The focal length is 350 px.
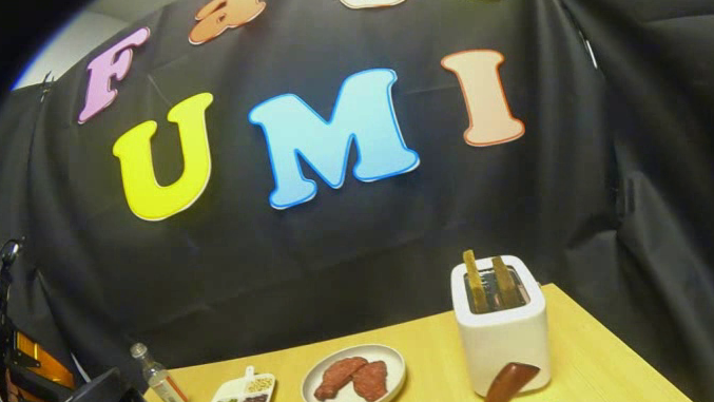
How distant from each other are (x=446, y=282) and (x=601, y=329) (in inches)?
16.47

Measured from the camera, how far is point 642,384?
0.27 meters

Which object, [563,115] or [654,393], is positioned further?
[563,115]

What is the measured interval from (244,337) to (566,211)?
3.110ft

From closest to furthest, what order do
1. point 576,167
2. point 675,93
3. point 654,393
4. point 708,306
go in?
1. point 654,393
2. point 708,306
3. point 675,93
4. point 576,167

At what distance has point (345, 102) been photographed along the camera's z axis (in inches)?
31.35

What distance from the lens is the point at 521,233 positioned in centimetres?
81.7

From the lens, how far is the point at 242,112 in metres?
0.79

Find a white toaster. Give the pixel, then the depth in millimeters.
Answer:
(500, 326), 356 millimeters

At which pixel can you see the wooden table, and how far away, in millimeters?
(616, 388), 291 millimeters

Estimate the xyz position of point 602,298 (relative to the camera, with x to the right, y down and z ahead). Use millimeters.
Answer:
(659, 275, 699)

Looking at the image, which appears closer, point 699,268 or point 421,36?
point 699,268

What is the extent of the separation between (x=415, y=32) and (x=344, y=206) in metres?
0.56

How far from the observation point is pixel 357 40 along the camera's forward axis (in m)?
0.81

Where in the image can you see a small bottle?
[159,379]

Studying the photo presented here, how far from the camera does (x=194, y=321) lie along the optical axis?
791 millimetres

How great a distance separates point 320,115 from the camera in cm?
79.4

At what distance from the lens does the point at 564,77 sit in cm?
78.7

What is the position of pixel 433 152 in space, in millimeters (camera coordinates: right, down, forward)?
(180, -138, 810)

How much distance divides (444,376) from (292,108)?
2.393ft
